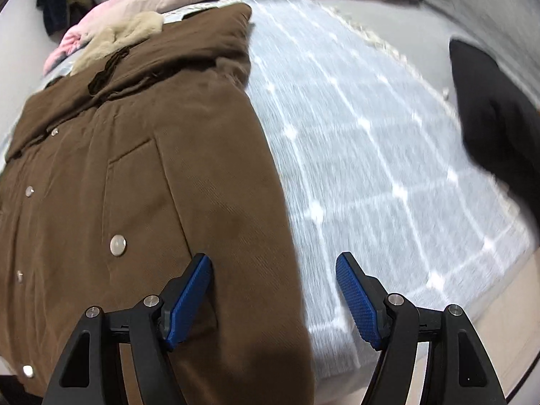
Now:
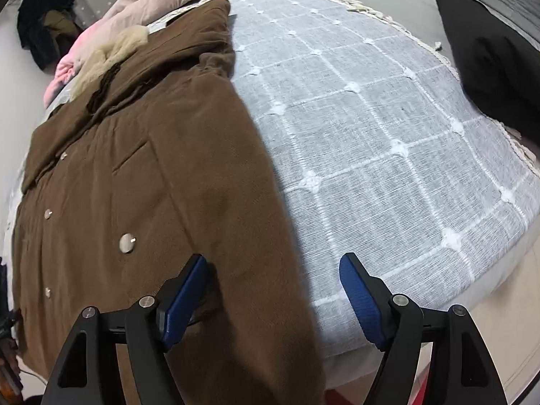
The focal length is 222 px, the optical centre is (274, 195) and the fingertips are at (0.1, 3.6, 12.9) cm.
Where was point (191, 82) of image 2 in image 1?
[207, 87]
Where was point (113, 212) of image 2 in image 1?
[104, 208]
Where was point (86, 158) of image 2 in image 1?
[80, 141]
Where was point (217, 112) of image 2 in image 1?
[232, 124]
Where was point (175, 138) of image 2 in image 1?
[184, 142]
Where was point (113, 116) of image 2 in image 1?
[115, 103]
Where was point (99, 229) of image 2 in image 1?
[87, 223]
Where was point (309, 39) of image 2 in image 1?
[326, 66]
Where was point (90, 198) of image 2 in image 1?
[79, 187]
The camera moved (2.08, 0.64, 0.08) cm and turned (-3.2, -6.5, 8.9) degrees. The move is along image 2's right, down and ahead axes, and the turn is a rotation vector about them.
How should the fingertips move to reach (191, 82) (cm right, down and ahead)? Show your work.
Same point in image 1: (207, 87)
Lens distortion: too large to triangulate
Estimated depth ≈ 17.3 cm
Right of the camera ≈ -7.6 cm
Down from the camera ≈ -10.3 cm
Offset = (right, down, depth) - fingertips = (-7.6, -10.3, 17.3) - (0.1, 3.6, 12.9) = (-7.7, -13.9, 4.4) cm
Between the fingers? no
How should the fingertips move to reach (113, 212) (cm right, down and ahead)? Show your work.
Same point in image 1: (104, 208)
Lens distortion: significant, but it mostly cancels in the depth
Corrected for the turn = (104, 208) rotated by (3.2, 6.5, -8.9) degrees = (144, 217)
Disparity in x = 144 - 113 = 31 px
Pixels from centre = 144 - 274 = -130 px
Depth = (focal length × move right - pixels from centre × move ahead) / disparity = (222 × 2.08 - (-130) × 0.08) / 31 = (461.76 - (-10.4)) / 31 = 472.16 / 31 = 15.2 cm
Right of the camera ≈ -13.8 cm
Down from the camera ≈ 1.4 cm
Offset = (right, down, depth) - fingertips = (-13.8, 1.4, 15.2) - (0.1, 3.6, 12.9) = (-13.9, -2.2, 2.3) cm
Between the fingers? no
